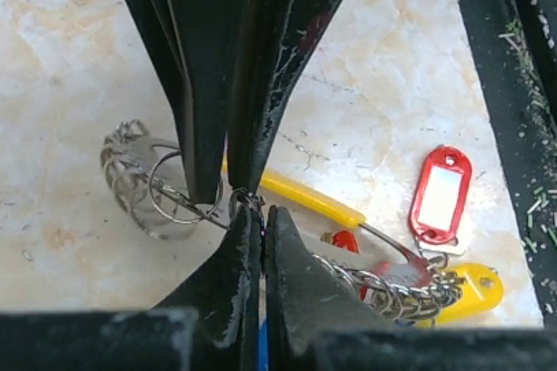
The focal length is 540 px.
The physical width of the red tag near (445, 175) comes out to 2.2 cm.
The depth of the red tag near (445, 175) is 25.0 cm.
